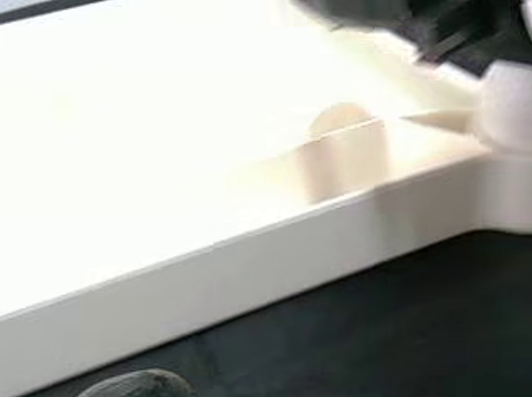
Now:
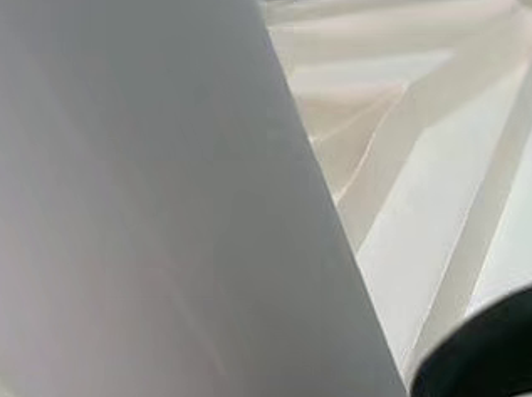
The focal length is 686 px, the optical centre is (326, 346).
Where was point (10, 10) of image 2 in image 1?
out of view
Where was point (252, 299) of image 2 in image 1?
out of view
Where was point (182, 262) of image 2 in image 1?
out of view
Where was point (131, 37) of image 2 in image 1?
out of view
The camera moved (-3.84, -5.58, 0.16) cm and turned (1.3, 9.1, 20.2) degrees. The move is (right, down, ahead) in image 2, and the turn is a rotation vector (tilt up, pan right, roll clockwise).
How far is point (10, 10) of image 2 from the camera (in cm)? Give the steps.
Same point in image 1: out of view, so can't triangulate
Estimated depth: about 5.5 cm
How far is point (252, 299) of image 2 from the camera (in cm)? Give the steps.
Same point in image 1: out of view, so can't triangulate
Estimated depth: about 6.2 cm
